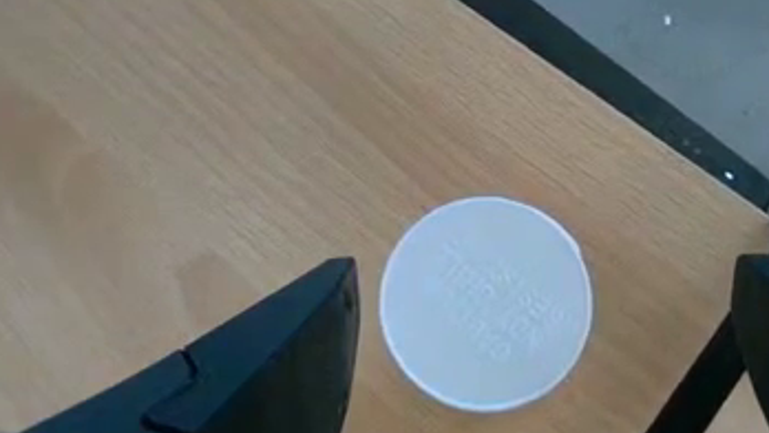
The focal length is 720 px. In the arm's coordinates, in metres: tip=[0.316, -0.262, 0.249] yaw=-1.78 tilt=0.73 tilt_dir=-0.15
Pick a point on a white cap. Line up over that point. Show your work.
White cap: pixel (485, 305)
Spot straight below the gripper: (552, 323)
Error right in the image ≈ -0.013 m
Error up in the image ≈ 0.003 m
Image right, in the arm's axes = (cos(yaw), sin(yaw)) = (cos(-1.78), sin(-1.78)) = (-0.208, -0.978)
Image up, in the arm's axes = (-sin(yaw), cos(yaw)) = (0.978, -0.208)
Move = error right × image right + error up × image up = -0.013 × (-0.208, -0.978) + 0.003 × (0.978, -0.208) = (0.006, 0.012) m
New position = tip + move = (0.316, -0.262) + (0.006, 0.012) = (0.322, -0.250) m
Length of the move = √(0.006² + 0.012²) = 0.013 m
Already lined up (within 0.02 m)? 0.013 < 0.02, so yes
